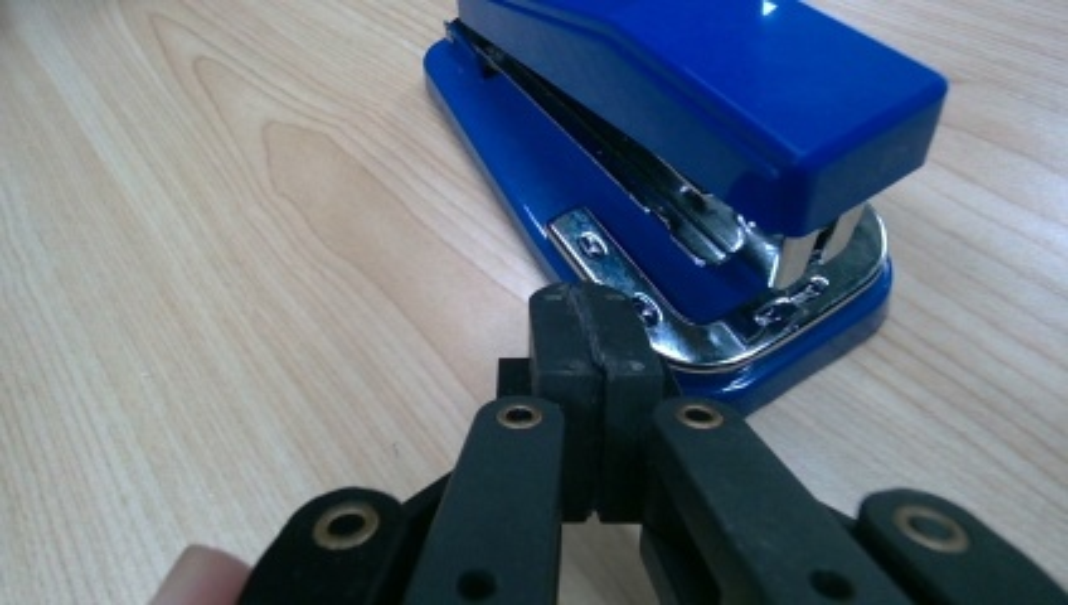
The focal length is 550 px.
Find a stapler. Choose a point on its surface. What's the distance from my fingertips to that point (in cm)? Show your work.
Where the fingertips would meet: at (576, 334), depth ≈ 11.2 cm
Stapler: at (709, 215), depth ≈ 10.3 cm
Ahead = object depth - fingertip depth = 10.3 - 11.2 = -0.9 cm
Right of the fingertips ≈ 2.4 cm
Down from the fingertips ≈ -2.3 cm
Total distance = sqrt(ahead^2 + right^2 + down^2) = sqrt((-0.9)^2 + 2.4^2 + (-2.3)^2) = 3.4 cm
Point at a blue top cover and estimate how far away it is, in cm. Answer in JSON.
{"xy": [784, 109], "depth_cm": 7.2}
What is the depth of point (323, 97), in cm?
17.7
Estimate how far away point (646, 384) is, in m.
0.073
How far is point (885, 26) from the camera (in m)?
0.151
